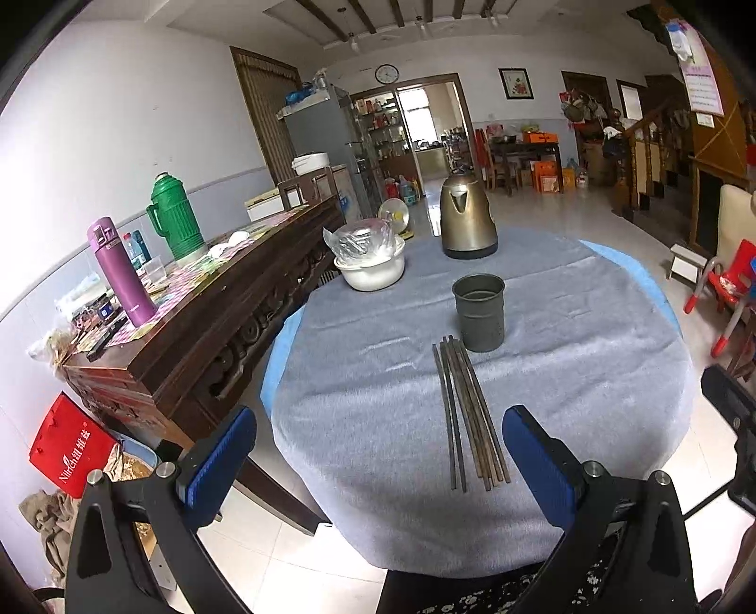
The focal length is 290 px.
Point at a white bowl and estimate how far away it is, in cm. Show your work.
Pixel: (379, 276)
Endpoints: (345, 279), (404, 257)
Apparent span = √((404 - 345)² + (279 - 257)²) = 63 px
Actual span ≈ 13.9 cm
Distance = focal length × actual span / apparent span = 290 × 13.9 / 63 = 64.0 cm
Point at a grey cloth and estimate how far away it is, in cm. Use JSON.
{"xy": [591, 357], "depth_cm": 31.7}
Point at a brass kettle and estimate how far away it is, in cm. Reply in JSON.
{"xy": [468, 229], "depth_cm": 61.2}
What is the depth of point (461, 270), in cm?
61.7
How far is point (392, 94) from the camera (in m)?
3.53
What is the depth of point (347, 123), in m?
2.57
